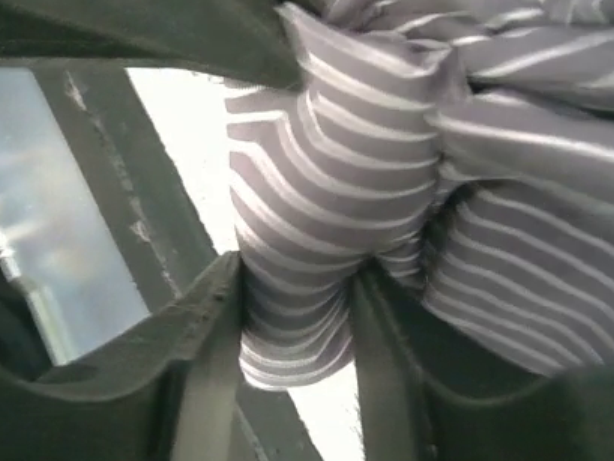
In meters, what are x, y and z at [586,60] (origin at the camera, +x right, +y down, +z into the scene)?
(0.043, -0.026, 0.089)

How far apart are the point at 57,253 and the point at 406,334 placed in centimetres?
44.3

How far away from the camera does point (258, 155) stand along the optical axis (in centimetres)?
11.9

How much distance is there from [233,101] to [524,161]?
0.196 ft

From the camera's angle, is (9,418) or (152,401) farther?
(152,401)

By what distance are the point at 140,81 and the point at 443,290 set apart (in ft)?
0.55

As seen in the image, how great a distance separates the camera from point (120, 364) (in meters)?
0.08

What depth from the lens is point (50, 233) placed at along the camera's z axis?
0.47 m

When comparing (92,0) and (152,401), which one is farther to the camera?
(92,0)

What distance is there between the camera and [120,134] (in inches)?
10.99

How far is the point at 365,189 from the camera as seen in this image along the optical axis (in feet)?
0.36

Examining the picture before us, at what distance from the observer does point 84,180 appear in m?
0.35

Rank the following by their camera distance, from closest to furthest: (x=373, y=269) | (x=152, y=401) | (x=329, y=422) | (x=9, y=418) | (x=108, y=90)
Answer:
1. (x=9, y=418)
2. (x=152, y=401)
3. (x=373, y=269)
4. (x=329, y=422)
5. (x=108, y=90)

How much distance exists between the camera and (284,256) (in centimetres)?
12.4

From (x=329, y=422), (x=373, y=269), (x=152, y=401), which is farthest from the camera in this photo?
(x=329, y=422)

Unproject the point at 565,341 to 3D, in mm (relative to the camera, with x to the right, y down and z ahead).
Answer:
(50, 21, 116)

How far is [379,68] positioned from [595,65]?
3.4 cm

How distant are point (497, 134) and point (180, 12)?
5.9 cm

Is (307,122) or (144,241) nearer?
(307,122)

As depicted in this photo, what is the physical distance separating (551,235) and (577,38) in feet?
0.12

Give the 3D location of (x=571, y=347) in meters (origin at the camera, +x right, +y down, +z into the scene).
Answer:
(0.051, 0.022, 0.115)

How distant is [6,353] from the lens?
3.363 feet

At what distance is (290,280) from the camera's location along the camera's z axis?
128 mm
